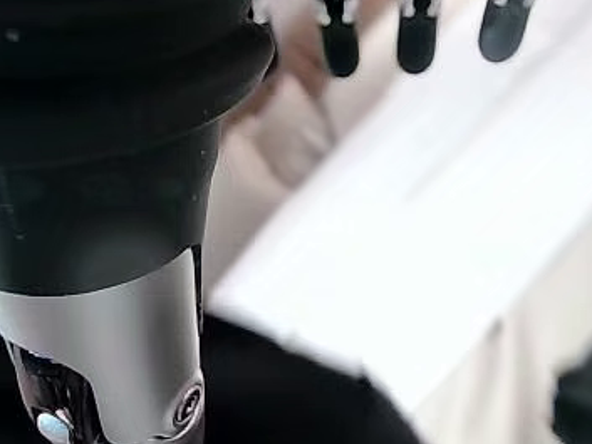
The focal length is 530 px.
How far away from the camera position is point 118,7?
0.164 feet

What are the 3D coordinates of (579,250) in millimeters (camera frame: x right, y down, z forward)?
(302, 30, 546)

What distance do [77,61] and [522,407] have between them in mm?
531

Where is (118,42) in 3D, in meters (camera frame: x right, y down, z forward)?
(-0.017, -0.018, 0.053)

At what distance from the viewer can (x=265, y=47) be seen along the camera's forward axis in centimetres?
7.0

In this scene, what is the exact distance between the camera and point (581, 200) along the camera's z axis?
58.8 centimetres

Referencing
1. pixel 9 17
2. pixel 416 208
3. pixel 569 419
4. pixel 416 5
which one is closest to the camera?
pixel 9 17

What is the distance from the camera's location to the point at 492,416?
1.679 feet

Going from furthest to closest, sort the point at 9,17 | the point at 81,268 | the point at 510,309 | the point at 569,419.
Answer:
1. the point at 510,309
2. the point at 569,419
3. the point at 81,268
4. the point at 9,17

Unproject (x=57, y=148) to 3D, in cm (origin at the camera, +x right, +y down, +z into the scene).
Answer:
(-2.3, -0.7, 5.5)

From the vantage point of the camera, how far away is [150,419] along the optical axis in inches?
3.60

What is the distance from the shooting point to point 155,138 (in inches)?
2.33

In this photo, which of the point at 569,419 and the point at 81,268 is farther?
the point at 569,419

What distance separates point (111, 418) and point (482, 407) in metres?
0.515

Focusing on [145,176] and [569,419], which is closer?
[145,176]

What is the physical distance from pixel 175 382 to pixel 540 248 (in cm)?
58.5

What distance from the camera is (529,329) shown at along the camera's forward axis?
53.8cm

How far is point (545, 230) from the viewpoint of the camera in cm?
60.4

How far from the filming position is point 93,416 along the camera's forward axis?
3.36 inches

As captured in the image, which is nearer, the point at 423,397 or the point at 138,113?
the point at 138,113

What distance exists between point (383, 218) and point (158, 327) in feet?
3.033
